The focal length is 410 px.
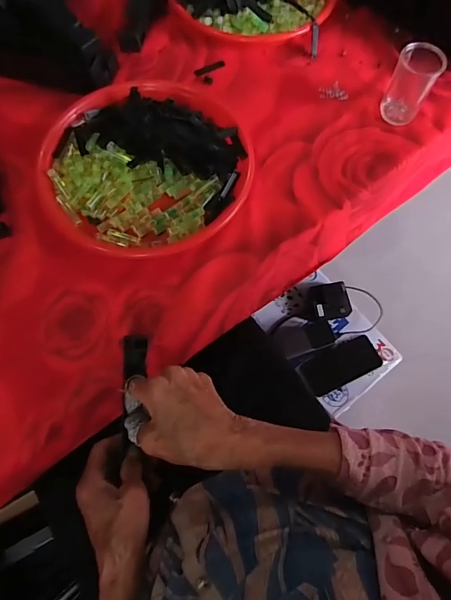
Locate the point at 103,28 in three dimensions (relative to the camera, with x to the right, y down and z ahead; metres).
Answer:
(-0.186, -0.415, 0.620)

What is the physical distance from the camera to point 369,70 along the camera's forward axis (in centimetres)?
58.1

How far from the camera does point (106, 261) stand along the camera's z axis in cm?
46.5

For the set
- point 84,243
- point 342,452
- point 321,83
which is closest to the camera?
point 342,452

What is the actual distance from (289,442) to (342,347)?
52.9 cm

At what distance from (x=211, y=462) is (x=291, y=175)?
0.36 metres

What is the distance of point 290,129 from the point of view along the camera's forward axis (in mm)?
540

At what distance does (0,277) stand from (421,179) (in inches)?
24.26

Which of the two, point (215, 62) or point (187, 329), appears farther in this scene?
point (215, 62)

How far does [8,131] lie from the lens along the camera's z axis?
550mm

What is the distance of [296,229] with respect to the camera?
489mm

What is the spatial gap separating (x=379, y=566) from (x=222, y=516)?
138 millimetres

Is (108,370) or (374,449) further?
(108,370)

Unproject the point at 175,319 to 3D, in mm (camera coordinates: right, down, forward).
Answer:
(-55, 22, 446)

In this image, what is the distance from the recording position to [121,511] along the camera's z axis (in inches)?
14.02

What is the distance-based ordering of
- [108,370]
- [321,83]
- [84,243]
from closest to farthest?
[108,370]
[84,243]
[321,83]

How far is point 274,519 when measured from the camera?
1.177 ft

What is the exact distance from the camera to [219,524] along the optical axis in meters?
0.36

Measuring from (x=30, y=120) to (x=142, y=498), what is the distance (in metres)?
0.51

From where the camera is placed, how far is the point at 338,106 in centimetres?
55.6

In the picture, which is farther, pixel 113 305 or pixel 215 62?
pixel 215 62

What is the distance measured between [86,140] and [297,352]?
53.1cm

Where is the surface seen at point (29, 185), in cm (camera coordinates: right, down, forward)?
(-23.8, -13.9, 49.2)
